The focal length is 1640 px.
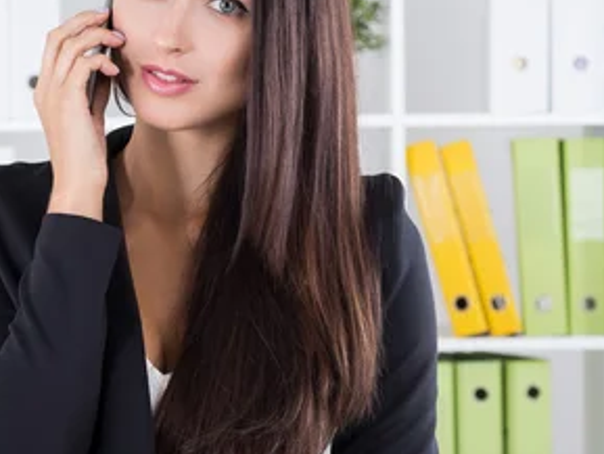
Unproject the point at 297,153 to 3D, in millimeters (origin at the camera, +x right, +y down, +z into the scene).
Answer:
(-4, -67, 1509)

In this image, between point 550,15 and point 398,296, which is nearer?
point 398,296

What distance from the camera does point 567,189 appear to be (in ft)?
10.2

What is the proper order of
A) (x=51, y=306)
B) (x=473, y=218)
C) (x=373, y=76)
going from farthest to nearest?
(x=373, y=76)
(x=473, y=218)
(x=51, y=306)

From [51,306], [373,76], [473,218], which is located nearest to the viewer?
[51,306]

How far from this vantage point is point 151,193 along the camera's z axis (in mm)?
1592

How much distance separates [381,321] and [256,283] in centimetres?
12

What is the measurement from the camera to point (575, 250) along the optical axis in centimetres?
313

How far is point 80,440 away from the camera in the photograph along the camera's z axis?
135 cm

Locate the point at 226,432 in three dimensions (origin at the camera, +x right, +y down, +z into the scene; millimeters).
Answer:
(-63, 171, 1370)

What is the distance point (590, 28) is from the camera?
311 cm

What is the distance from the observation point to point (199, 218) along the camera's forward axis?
1.57 m

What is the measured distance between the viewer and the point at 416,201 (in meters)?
3.08

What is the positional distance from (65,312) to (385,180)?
359mm

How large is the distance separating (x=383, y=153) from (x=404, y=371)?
1844 millimetres

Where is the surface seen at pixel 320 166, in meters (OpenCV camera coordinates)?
(0.02, -0.06, 1.51)

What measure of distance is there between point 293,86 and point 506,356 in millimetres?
1866

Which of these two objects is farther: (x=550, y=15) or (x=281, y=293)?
(x=550, y=15)

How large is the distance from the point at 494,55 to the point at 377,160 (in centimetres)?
35

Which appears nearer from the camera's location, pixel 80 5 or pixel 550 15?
pixel 550 15

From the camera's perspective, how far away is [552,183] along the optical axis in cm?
310

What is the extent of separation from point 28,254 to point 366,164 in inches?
75.1

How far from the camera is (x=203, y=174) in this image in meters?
1.58
